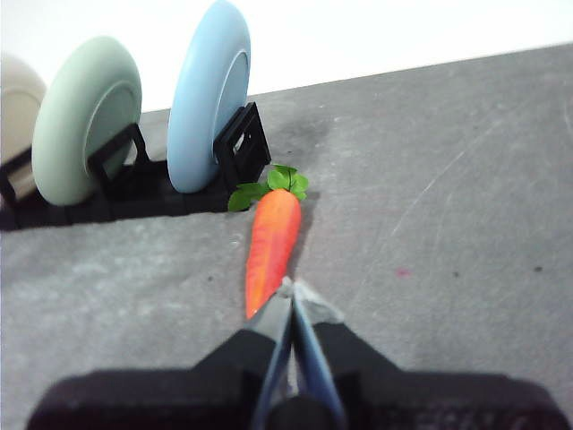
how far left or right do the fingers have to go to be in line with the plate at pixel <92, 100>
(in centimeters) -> 19.3 cm left
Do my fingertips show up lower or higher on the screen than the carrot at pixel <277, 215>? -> lower
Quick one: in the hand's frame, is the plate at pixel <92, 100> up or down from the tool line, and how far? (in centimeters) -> 3.2 cm up
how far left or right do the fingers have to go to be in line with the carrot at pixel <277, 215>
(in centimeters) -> 1.3 cm left
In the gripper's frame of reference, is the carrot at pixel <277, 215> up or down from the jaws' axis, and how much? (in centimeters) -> 5.3 cm down
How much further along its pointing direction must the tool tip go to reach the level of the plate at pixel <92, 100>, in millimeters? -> 290 mm
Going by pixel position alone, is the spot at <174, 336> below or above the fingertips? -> below
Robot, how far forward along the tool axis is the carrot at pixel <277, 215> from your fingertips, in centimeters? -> 20.3 cm
